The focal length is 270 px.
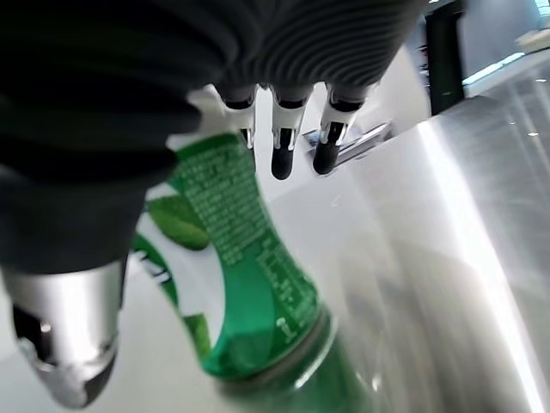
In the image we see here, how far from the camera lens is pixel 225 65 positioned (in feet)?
0.204

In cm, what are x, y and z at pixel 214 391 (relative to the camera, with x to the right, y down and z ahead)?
(-4.1, 15.0, 23.7)

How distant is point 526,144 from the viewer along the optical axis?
9.88 inches

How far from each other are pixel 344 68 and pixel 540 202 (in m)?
0.264

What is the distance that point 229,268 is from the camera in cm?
11.5

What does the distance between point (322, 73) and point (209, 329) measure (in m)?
0.106

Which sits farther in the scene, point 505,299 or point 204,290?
point 505,299

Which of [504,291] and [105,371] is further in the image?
[504,291]

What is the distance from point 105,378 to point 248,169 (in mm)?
87

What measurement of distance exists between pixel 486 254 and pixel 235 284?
260 millimetres

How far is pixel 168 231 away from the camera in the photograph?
0.108 m

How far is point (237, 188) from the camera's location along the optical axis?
0.114 m

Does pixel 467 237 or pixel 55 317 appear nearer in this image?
pixel 55 317

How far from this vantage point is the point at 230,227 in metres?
0.113

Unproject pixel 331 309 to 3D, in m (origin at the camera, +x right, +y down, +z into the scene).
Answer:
(0.073, 0.094, 0.286)

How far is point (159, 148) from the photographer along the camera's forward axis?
0.200 feet

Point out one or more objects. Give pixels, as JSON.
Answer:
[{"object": "green bottle", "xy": [250, 285]}]

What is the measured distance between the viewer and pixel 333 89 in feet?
0.400
